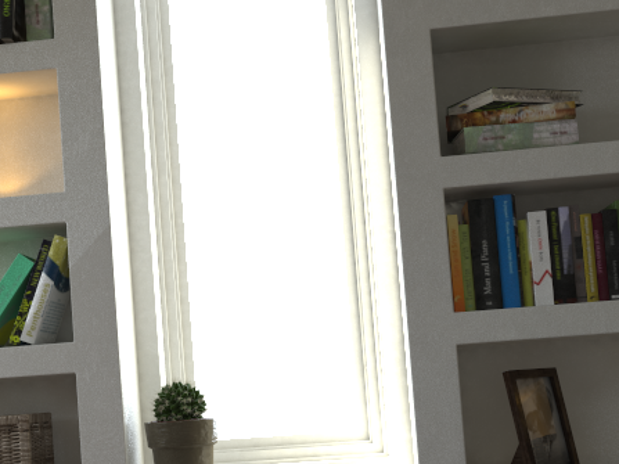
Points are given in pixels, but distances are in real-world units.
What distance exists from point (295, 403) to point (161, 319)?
1.23 feet

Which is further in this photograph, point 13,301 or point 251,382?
point 251,382

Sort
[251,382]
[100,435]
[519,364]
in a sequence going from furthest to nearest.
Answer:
[251,382] → [519,364] → [100,435]

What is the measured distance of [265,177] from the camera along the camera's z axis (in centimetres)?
293

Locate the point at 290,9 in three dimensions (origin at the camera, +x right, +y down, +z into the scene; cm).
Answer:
(-5, -53, 297)

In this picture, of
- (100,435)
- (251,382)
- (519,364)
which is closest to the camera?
(100,435)

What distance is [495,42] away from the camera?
2.73 metres

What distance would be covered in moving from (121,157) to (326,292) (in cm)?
58

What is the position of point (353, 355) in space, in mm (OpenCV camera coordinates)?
(101, 284, 2808)

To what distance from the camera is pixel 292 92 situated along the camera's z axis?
9.67 feet

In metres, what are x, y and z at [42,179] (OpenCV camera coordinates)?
(-0.62, -0.12, 2.78)

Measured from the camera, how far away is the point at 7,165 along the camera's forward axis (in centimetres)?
279

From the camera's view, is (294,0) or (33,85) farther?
(294,0)

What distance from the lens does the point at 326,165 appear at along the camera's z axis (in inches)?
115

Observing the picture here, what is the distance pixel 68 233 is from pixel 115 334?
0.78 ft

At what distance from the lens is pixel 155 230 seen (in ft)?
9.28

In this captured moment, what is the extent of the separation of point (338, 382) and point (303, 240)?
347mm

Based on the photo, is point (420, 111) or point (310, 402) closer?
point (420, 111)

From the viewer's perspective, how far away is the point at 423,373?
98.1 inches

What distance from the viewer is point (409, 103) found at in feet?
8.41

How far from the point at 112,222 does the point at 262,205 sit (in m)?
0.46

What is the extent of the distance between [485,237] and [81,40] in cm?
95

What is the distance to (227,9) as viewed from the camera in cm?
298
